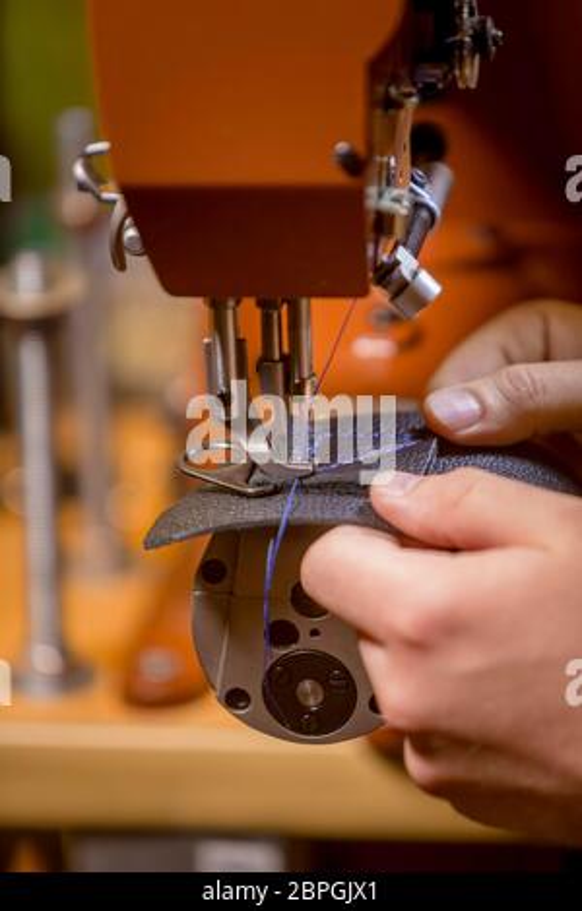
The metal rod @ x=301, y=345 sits 64 cm from the camera.
